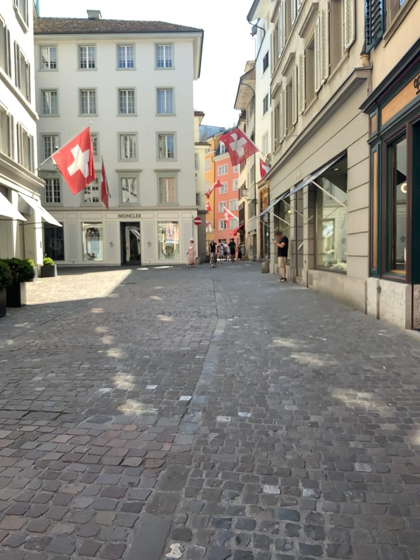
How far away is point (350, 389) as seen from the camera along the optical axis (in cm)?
393

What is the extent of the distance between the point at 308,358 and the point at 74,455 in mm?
2805

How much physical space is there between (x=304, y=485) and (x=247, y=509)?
1.21ft

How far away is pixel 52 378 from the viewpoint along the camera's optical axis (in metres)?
4.31

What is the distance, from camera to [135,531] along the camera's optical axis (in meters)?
2.06

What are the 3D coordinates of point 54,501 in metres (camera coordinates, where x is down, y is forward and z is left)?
(1.09, 2.30, 0.76)

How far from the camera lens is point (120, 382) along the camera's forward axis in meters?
4.14

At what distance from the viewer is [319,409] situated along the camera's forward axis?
3.50 m

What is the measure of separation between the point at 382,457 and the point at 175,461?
120 centimetres

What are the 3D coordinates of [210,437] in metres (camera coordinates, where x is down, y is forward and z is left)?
(1.02, 3.00, 0.01)

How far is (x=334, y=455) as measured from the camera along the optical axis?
9.03 feet

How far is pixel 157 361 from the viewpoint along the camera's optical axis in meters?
4.87

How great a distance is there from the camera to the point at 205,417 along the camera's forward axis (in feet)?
11.0

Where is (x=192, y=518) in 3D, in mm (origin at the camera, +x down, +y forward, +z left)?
(1099, 2152, 84)

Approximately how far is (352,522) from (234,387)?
1974 mm

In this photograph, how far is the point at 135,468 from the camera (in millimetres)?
2604
